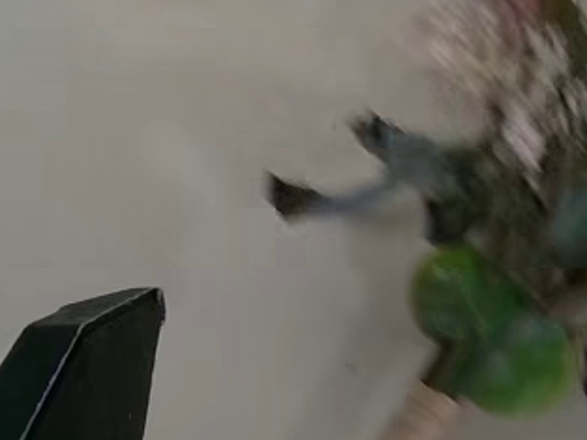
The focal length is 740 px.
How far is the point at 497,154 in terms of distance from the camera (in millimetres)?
183

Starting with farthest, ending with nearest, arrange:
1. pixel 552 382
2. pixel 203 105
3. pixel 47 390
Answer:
pixel 203 105 > pixel 552 382 > pixel 47 390

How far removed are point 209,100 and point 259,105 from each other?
0.053 feet

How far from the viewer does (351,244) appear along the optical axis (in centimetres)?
22.3

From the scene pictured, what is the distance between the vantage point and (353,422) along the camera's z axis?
204 mm

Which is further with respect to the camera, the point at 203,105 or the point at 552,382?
the point at 203,105

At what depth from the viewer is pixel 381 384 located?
8.21 inches

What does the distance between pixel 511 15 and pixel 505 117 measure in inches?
1.06

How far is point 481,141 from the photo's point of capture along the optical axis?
187 millimetres

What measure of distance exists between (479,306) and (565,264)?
2.4 cm

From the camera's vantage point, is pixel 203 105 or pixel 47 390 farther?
pixel 203 105

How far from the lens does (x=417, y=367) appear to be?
0.692 feet

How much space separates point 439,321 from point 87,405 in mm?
137

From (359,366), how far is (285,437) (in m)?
0.03

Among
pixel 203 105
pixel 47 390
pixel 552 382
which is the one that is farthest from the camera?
pixel 203 105

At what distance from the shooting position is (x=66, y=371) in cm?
7.1

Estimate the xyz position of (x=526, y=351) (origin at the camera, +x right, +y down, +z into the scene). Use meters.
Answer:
(0.060, 0.034, 0.187)

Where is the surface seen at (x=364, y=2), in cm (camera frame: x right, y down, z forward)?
(2.5, -7.5, 25.6)

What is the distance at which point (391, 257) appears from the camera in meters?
0.22

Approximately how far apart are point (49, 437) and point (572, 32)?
0.517ft

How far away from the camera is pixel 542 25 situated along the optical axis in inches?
7.17

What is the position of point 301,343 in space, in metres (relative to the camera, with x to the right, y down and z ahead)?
(0.002, 0.035, 0.211)
